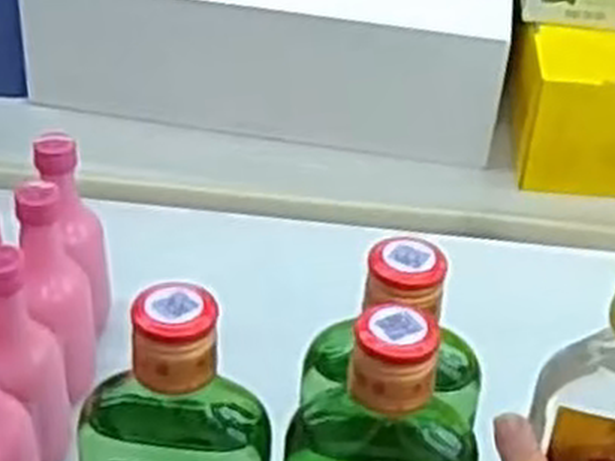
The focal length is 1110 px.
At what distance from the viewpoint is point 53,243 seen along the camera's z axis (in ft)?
1.48

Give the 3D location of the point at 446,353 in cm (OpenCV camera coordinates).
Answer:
(4.9, 4.3, 38.9)

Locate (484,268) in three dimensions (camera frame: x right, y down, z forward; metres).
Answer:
(0.090, 0.019, 0.567)

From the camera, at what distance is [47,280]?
0.46m

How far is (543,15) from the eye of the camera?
0.65 metres

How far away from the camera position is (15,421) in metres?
0.40

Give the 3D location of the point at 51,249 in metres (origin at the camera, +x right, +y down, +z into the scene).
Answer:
(-0.104, 0.008, 0.454)

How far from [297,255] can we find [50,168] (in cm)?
14.4

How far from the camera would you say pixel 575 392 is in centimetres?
39.1

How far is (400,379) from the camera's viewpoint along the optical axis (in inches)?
13.16

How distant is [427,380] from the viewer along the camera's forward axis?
1.110ft

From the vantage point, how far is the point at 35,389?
1.411 feet

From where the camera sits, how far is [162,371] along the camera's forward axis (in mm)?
335
